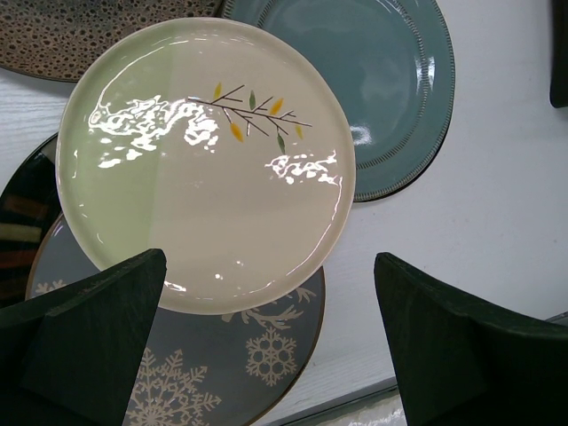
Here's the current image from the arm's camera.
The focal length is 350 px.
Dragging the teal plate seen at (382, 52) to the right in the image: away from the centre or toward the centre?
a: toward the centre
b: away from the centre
b
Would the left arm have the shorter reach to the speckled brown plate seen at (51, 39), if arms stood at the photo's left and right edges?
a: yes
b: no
a
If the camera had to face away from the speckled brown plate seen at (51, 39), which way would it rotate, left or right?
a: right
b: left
a
